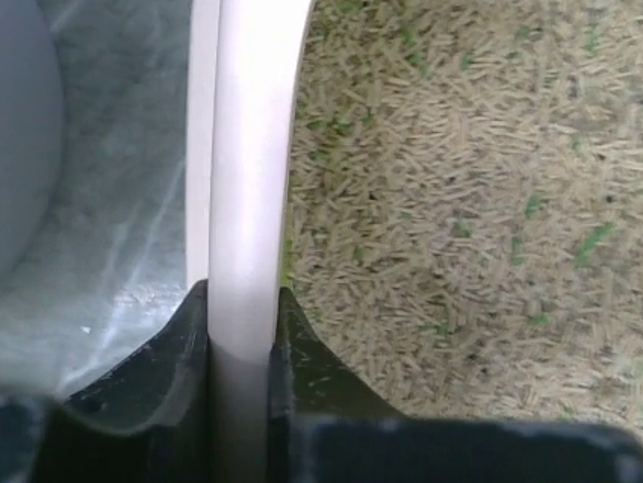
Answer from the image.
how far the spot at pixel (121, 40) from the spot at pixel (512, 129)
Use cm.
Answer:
15.8
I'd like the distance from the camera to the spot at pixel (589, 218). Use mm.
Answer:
221
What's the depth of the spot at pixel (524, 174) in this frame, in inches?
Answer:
8.7
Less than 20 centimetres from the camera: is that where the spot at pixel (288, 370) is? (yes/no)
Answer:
yes
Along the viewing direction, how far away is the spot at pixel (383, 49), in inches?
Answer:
8.4
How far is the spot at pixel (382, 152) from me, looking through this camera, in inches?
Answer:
8.8
